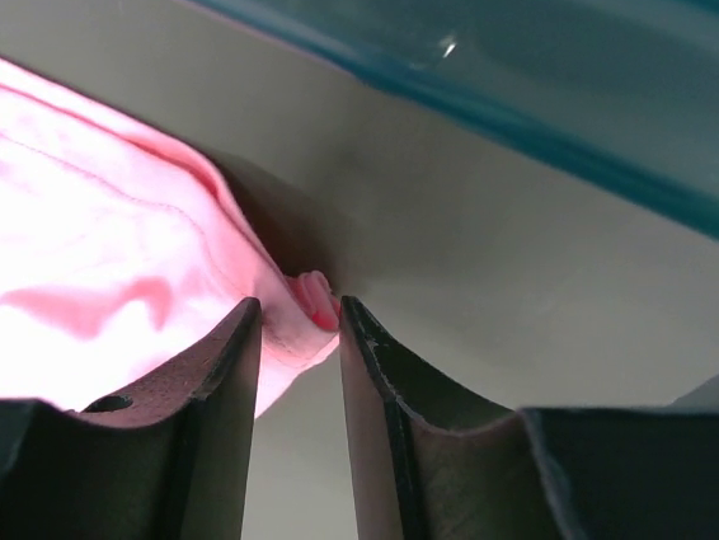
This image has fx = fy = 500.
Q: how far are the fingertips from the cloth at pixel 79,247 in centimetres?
9.0
